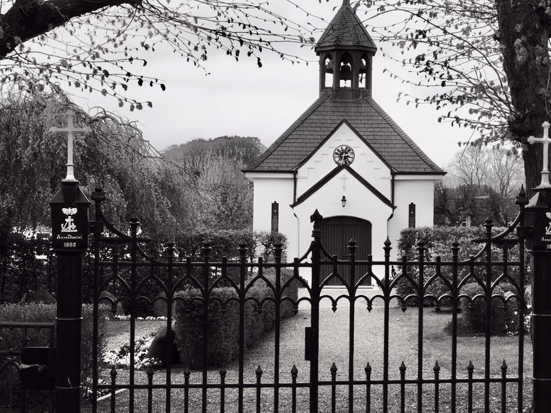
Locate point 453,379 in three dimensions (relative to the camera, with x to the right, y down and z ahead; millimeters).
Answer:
(1406, 1369, 6529)

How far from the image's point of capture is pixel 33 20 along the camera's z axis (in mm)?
7947

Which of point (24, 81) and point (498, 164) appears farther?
point (498, 164)

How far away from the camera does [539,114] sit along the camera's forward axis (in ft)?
26.5

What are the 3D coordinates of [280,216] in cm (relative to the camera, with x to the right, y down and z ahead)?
(22, 39, 3257)

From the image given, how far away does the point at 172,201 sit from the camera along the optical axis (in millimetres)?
19810

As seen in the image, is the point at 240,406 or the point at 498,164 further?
the point at 498,164

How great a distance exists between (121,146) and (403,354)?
27.0ft

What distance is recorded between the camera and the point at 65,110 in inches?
665

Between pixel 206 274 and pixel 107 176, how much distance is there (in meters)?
12.0

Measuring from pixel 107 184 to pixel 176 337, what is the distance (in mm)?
6009

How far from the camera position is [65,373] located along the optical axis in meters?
6.56

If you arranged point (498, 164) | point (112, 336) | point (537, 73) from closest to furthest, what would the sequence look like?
point (537, 73)
point (112, 336)
point (498, 164)

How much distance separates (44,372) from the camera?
21.7ft

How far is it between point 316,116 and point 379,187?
13.9ft

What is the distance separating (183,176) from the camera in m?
20.4

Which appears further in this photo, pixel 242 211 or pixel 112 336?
pixel 242 211

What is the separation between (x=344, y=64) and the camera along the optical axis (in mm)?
33933

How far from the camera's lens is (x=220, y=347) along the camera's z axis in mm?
12471

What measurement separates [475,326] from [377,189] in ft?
55.2

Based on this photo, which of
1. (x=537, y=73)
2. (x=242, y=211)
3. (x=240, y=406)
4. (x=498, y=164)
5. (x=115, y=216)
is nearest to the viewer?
(x=240, y=406)

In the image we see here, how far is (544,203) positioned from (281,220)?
25868 mm

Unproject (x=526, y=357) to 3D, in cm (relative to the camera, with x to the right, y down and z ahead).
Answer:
(381, 230, 1241)
